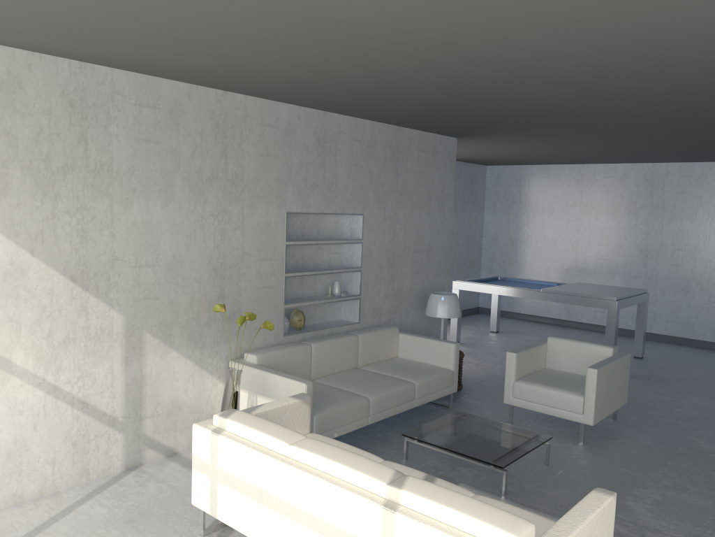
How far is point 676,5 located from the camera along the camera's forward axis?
2231 mm

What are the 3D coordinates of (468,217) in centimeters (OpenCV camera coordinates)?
(180, -82, 1005)

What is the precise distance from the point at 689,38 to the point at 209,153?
292 cm

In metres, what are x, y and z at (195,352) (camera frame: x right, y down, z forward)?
(-1.13, 0.58, 4.31)

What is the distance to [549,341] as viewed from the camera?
5484 millimetres

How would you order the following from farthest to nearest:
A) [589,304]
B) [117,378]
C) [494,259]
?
1. [494,259]
2. [589,304]
3. [117,378]

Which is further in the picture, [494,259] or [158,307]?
[494,259]

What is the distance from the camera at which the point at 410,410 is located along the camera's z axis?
5374 mm

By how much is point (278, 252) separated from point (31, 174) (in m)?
1.88

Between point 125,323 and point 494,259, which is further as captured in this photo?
point 494,259

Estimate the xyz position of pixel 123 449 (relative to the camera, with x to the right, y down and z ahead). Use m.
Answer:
(-1.50, 1.15, 3.96)

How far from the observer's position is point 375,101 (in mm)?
4502

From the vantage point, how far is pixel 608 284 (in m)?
9.15

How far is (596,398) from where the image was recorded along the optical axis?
4.67 meters

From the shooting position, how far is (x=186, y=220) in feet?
13.6

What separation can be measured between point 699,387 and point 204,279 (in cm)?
524

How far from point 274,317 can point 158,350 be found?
1011 mm

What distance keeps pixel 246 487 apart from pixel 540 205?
791 cm

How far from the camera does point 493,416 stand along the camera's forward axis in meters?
5.29

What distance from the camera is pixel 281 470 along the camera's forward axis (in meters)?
2.76

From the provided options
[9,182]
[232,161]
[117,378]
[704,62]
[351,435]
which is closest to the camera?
[704,62]

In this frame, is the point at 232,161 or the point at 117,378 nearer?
the point at 117,378

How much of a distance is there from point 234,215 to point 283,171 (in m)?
0.57
